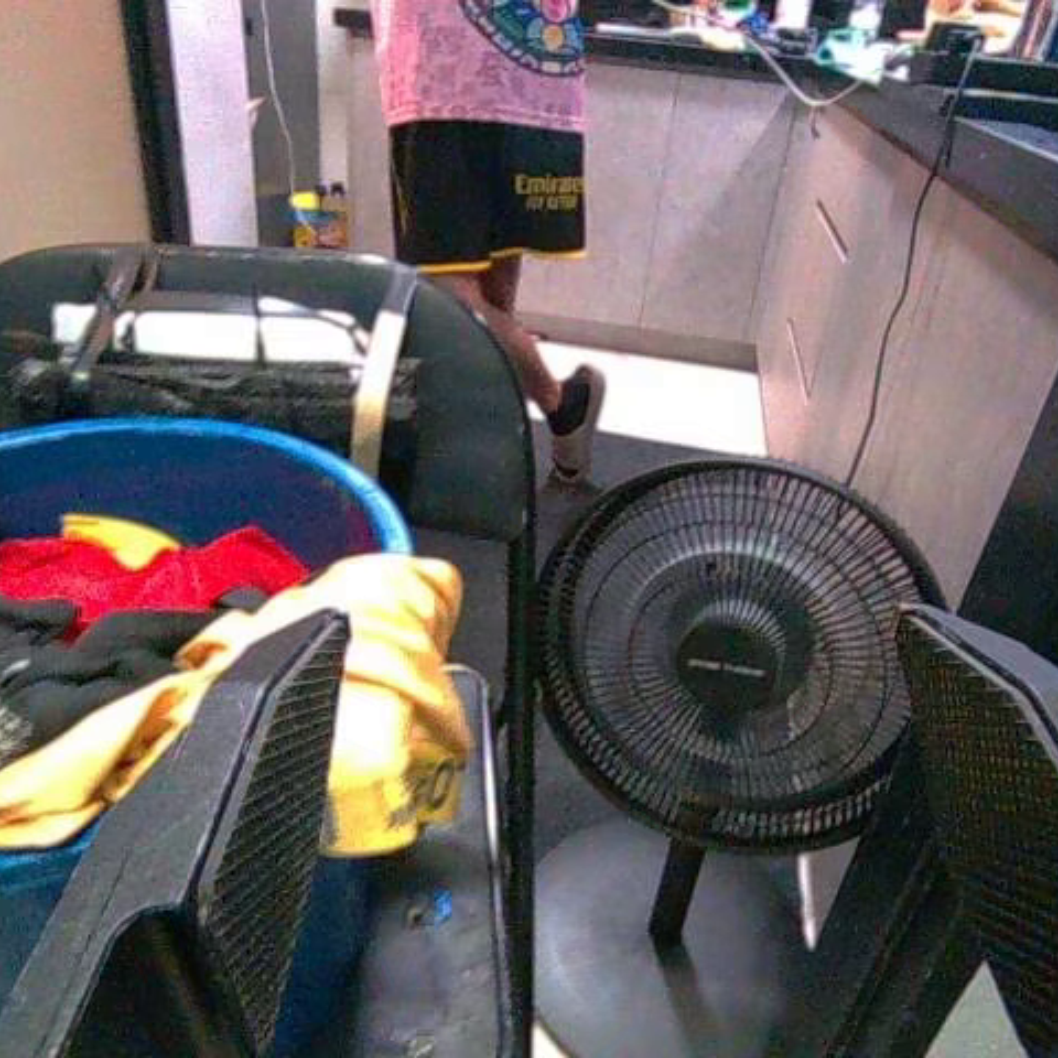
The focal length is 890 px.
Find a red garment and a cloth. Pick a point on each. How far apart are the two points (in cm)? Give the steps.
Red garment: pixel (73, 571), depth ≈ 51.0 cm
Cloth: pixel (461, 60), depth ≈ 123.7 cm
Gap in the image plane ≈ 69.1 cm
Depth gap = 123.7 - 51.0 = 72.7 cm
Total distance = √(gap in the image plane² + depth gap²) = √(69.1² + 72.7²) = 100.3 cm
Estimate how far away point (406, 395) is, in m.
0.550
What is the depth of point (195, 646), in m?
0.328
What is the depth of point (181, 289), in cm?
58.6
